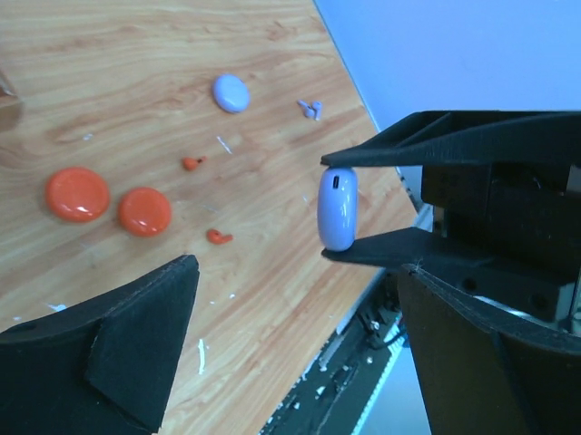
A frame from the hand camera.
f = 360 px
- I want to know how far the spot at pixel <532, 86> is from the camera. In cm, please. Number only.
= 62.2
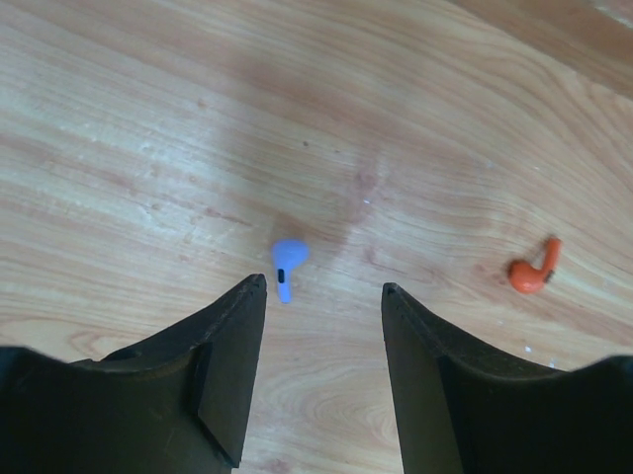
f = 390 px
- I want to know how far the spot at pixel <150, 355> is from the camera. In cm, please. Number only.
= 7.4
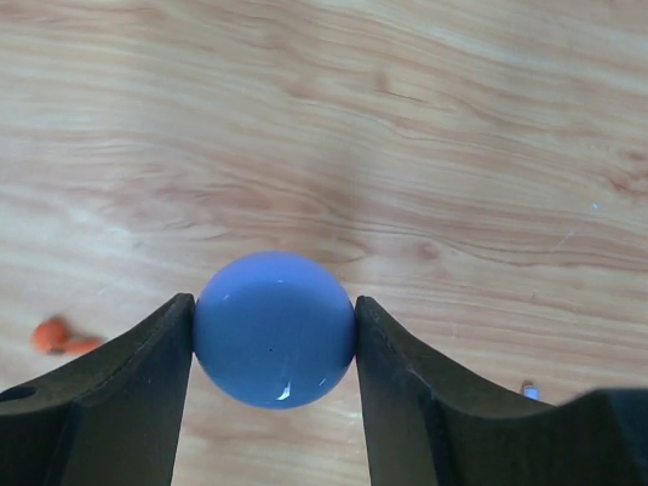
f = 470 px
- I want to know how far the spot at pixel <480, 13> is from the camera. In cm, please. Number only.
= 21.7
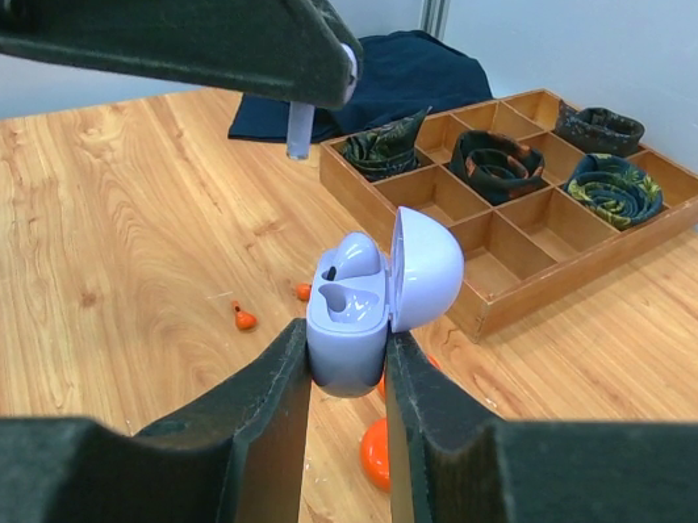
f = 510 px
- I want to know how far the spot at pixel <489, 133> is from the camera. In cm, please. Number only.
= 52.2
